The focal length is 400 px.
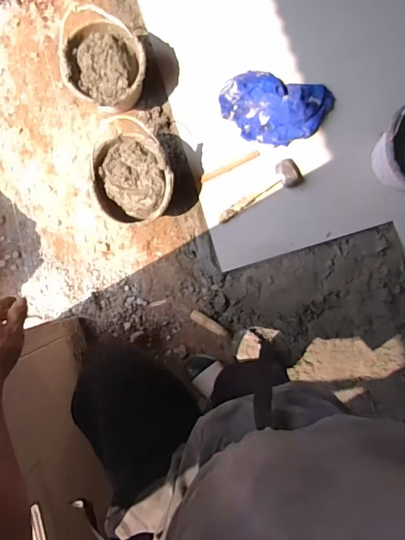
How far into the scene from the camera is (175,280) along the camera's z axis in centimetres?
136.2

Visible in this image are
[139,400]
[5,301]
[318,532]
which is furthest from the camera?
[139,400]

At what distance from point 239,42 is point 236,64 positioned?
86mm

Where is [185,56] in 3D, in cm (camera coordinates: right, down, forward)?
(-6.1, -77.5, 135.7)

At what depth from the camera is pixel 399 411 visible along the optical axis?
133.5cm

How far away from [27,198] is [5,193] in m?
0.074

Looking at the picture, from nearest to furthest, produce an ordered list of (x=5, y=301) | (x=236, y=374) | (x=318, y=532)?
1. (x=318, y=532)
2. (x=5, y=301)
3. (x=236, y=374)

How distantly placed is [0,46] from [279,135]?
1069 millimetres

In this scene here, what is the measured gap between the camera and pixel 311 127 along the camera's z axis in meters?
1.320

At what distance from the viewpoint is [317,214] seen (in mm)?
1351

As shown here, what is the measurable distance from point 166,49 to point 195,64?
4.55 inches

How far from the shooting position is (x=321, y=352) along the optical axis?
4.364ft

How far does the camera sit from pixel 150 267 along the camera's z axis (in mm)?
1363

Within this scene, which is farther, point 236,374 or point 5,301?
point 236,374

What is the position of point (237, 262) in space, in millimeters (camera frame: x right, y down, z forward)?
(115, -31, 1351)

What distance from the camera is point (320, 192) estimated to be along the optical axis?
1.345 meters

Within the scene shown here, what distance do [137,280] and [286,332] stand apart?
1.686 feet

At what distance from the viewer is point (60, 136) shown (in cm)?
136.2

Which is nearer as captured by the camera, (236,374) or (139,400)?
(139,400)

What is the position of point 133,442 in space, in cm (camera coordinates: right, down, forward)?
(-10.8, 26.2, 66.2)

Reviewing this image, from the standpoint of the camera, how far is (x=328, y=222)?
1358 mm

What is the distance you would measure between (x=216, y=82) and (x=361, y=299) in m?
0.878

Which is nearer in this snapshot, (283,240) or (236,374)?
(236,374)
